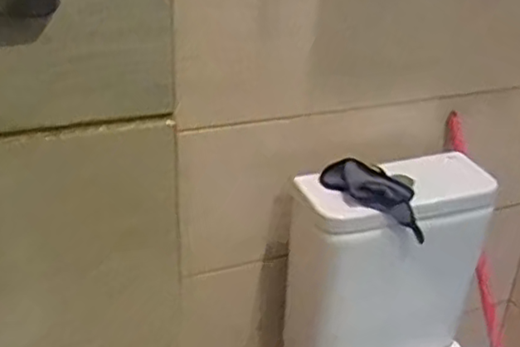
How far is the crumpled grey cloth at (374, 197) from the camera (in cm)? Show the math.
Edge pixels: (319, 176), (424, 238)
Actual size ~ 21.1 cm
Size in pixels = sqrt((424 - 319)**2 + (238 - 176)**2) = 122 px
Focal length ~ 660 px
Depth = focal length * actual size / size in pixels = 660 * 21.1 / 122 = 114.1 cm
